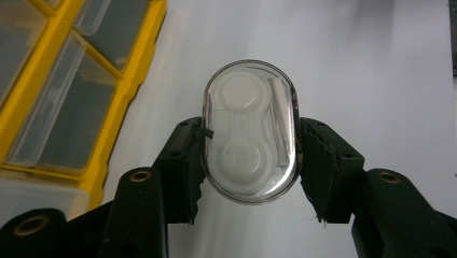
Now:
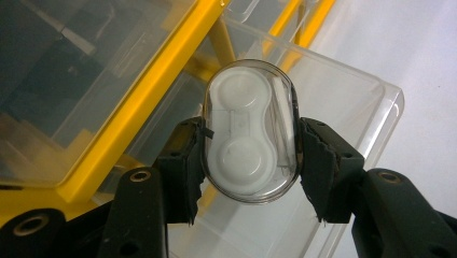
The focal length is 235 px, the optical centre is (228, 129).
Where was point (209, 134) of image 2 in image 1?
on the gripper
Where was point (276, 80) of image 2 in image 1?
moved
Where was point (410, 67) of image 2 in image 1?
hidden
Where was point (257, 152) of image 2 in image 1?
moved
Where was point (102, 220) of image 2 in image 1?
on the gripper
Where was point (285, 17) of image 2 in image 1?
[34, 64]
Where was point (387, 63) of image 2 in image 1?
hidden
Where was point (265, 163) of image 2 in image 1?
moved
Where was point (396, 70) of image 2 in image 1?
hidden
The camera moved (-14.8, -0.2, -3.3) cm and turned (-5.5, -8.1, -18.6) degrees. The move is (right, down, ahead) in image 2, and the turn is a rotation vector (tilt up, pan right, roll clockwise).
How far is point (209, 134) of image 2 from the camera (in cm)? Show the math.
Match in image 1: it moves with the camera, so can't triangulate
Estimated depth ≈ 8.3 cm
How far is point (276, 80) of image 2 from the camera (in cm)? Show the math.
Match in image 1: it moved, so can't triangulate
Estimated depth ≈ 9.0 cm
